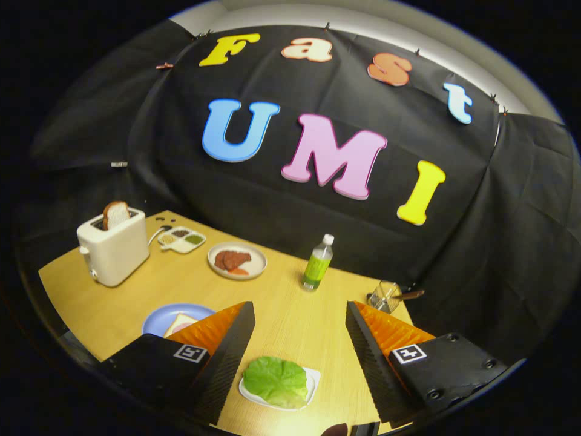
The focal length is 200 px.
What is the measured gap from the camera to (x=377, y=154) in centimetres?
66.2

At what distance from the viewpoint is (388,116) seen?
0.608m

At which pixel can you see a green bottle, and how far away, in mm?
[317, 264], 540 mm

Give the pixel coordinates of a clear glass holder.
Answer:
[385,297]

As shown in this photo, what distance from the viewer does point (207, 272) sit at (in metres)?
0.538

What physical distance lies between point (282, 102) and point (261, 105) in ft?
0.270

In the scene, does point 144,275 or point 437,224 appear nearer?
point 144,275

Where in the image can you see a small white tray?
[310, 387]

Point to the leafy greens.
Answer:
[275, 380]

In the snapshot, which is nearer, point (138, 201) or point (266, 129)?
point (266, 129)

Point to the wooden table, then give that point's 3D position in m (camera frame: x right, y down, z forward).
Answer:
(288, 315), at (-0.008, 0.283, 0.449)

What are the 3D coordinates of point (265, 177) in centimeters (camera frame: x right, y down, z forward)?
(-9.9, -18.0, 75.8)

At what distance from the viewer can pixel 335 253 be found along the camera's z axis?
2.668 ft

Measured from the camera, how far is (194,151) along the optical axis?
77.2 cm

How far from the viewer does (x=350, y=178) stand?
704 mm

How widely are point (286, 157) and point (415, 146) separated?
0.516 m

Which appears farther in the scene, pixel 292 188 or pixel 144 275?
pixel 292 188

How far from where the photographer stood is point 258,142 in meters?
0.718

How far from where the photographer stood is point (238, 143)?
732 millimetres

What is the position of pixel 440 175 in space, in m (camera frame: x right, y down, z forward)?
(0.615, -0.214, 0.635)

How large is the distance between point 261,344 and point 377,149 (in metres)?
0.786

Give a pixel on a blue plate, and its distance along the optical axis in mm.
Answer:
[158, 320], 288 mm

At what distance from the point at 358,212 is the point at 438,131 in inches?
21.72
